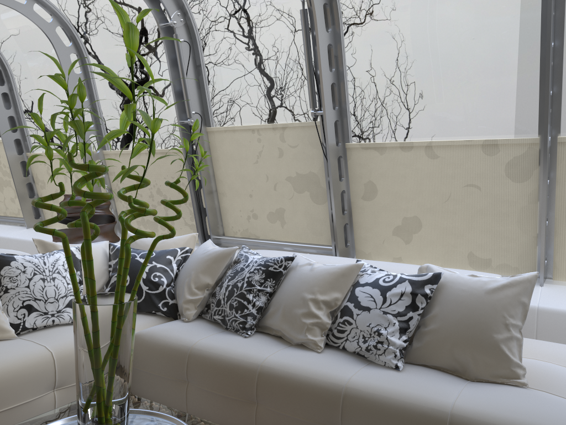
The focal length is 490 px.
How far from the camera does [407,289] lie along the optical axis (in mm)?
2476

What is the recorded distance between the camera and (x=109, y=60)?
17.4 ft

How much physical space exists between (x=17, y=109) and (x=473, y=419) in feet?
21.3

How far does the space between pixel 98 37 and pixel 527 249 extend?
4.60 m

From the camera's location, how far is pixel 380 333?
7.85 ft

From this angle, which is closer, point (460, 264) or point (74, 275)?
point (74, 275)

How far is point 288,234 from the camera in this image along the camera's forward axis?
184 inches

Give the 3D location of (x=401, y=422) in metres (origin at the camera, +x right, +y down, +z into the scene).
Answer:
(0.49, 0.87, 2.02)

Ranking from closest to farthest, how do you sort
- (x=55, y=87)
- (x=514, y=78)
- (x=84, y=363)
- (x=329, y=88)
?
1. (x=84, y=363)
2. (x=514, y=78)
3. (x=329, y=88)
4. (x=55, y=87)

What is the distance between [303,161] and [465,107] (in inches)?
55.8

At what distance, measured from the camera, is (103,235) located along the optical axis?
4728 millimetres

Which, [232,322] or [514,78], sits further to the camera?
[514,78]

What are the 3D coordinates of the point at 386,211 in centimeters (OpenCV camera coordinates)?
(86, -1, 407)

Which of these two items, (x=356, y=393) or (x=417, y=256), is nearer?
(x=356, y=393)

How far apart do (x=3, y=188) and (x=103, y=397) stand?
260 inches

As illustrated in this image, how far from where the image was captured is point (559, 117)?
326 cm

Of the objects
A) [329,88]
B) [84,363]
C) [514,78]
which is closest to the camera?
[84,363]

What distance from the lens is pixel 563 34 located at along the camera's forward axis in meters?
3.11

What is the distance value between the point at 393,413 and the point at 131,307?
46.5 inches

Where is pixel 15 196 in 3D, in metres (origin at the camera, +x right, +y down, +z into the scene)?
(-3.80, -0.23, 6.96)

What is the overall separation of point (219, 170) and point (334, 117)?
1.43m

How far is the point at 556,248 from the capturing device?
3478 mm

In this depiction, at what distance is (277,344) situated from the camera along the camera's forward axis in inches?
105
